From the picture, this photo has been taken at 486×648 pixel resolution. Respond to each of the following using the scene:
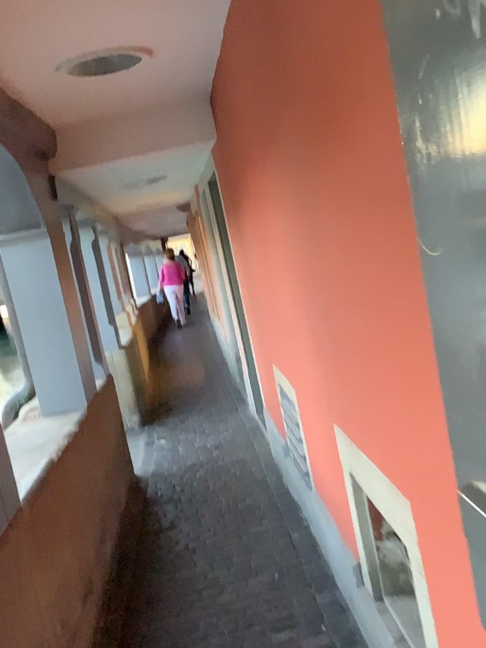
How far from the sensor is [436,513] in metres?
1.58

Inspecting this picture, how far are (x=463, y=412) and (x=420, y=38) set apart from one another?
16.6 inches

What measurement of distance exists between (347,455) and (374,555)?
314mm

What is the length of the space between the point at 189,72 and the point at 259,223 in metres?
1.07

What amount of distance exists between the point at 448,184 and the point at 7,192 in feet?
11.6

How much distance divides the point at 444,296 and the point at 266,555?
2.94 m

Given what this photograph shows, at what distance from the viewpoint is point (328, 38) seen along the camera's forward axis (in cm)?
152

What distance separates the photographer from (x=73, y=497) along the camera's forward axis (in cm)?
350

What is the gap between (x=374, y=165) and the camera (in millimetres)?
1302

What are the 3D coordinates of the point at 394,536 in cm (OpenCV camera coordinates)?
(43, 61, 231)

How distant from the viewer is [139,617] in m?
3.33

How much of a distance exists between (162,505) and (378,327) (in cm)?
336

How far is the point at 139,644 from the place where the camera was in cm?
307

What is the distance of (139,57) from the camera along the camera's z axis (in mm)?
3348

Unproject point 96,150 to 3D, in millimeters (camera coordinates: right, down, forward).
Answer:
(-844, -1003, 4841)

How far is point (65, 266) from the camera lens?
446 centimetres

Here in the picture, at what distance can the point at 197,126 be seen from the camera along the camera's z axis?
4881 millimetres

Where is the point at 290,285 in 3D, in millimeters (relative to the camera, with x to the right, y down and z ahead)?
(163, -133, 2856)
